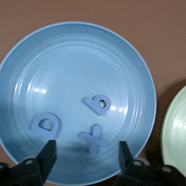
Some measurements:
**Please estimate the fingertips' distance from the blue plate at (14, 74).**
approximately 12.7 centimeters

